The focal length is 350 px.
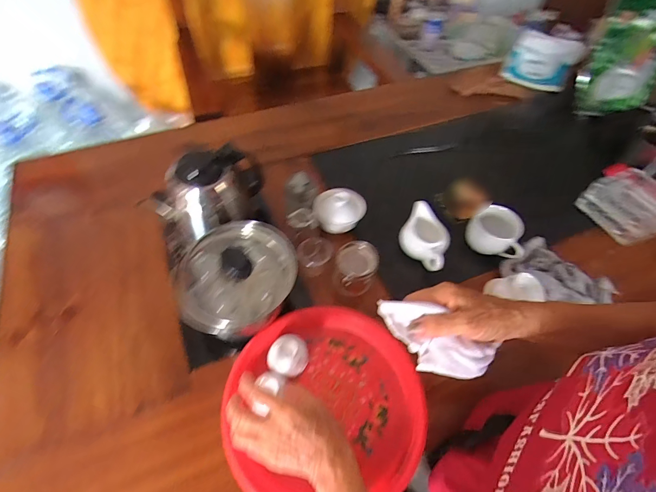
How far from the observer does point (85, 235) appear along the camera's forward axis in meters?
0.583

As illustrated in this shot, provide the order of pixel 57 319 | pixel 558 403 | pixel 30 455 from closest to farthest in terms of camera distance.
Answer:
pixel 558 403
pixel 30 455
pixel 57 319

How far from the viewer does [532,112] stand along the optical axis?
35.84 inches

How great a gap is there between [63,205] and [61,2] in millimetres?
1074

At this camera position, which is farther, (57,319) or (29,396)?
(57,319)

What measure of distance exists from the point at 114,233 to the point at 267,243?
0.286 m

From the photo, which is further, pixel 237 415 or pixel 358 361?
pixel 358 361

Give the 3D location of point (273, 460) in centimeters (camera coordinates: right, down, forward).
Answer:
(-5.7, 22.8, 37.0)

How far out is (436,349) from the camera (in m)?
0.361

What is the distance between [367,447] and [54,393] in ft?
1.383

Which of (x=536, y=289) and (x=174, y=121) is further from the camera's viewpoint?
(x=174, y=121)

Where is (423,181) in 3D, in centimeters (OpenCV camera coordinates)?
(22.8, -15.5, 83.1)

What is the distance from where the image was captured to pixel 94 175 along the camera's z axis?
623 millimetres

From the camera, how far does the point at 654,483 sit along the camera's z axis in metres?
0.189

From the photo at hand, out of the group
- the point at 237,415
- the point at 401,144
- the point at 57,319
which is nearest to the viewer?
the point at 237,415

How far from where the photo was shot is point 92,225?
594mm

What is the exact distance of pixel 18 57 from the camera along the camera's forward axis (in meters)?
1.286

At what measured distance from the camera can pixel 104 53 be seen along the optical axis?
4.429 ft

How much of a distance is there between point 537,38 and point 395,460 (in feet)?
3.422

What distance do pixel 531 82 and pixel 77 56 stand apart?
5.210 ft

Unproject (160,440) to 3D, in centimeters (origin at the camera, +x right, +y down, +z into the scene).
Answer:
(-21.2, 24.7, 44.2)

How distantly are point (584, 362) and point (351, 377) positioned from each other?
0.284m

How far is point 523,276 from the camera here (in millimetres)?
533
